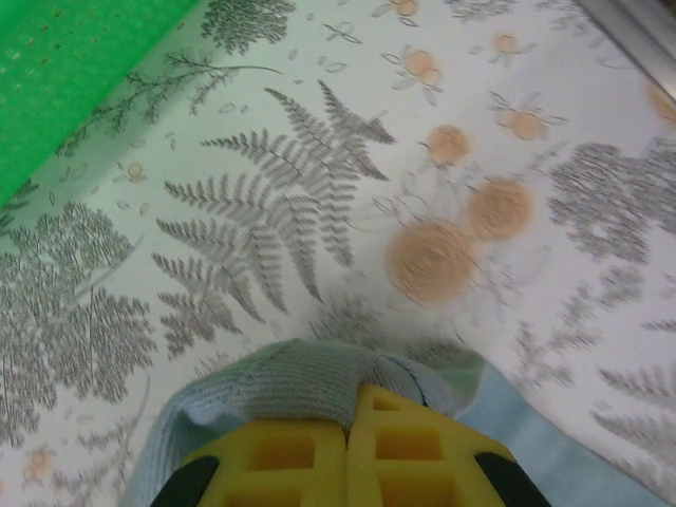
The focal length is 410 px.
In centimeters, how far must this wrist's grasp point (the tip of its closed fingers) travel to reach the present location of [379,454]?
2.4

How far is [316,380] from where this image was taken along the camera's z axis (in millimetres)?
79

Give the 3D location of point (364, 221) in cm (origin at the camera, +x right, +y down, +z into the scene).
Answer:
(1.2, -1.6, 20.2)

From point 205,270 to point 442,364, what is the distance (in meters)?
0.125

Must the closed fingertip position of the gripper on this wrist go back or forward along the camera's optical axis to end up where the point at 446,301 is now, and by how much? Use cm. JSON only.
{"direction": "forward", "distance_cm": 10.2}

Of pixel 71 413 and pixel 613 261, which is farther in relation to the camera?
pixel 71 413

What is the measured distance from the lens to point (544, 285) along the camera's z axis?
0.627 feet

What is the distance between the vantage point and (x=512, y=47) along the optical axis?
0.200 m

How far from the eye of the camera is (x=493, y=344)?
0.630 feet

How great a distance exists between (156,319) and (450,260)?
0.150 meters

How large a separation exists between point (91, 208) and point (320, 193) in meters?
0.124

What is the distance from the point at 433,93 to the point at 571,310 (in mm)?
122

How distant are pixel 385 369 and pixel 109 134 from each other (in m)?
0.205

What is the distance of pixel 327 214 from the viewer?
20.4cm

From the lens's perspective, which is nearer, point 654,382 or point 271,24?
point 654,382

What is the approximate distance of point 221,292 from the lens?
0.680ft

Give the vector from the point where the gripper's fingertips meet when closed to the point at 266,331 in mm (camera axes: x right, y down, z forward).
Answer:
(-38, 3, 110)

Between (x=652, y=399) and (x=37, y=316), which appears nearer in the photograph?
(x=652, y=399)

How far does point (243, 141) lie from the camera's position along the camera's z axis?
0.211 meters

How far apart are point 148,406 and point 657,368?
0.797ft

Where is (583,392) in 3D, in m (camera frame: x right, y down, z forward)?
(0.111, 0.064, 0.186)

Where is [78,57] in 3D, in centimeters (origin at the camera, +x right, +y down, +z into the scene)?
(-11.3, -8.4, 17.5)

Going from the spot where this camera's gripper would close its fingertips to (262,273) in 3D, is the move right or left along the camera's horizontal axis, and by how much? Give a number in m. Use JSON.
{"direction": "left", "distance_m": 0.040}

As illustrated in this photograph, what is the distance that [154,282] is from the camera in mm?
211

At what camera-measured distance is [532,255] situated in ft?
0.632
